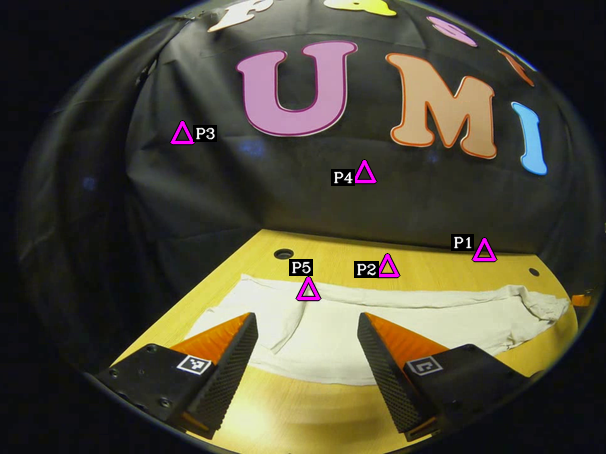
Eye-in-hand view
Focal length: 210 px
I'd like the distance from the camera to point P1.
The distance from the camera to point P1 is 448 mm.
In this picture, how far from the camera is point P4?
In camera coordinates, point P4 has a depth of 456 mm.
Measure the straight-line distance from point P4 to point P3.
From point P4 to point P3 it is 547 mm.
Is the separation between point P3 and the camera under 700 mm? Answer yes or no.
Yes
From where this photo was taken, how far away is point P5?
Seen from the camera, point P5 lies at a depth of 380 mm.
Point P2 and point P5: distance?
Point P5 lies at a distance from point P2 of about 225 mm.
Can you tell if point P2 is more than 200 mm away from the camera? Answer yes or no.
Yes
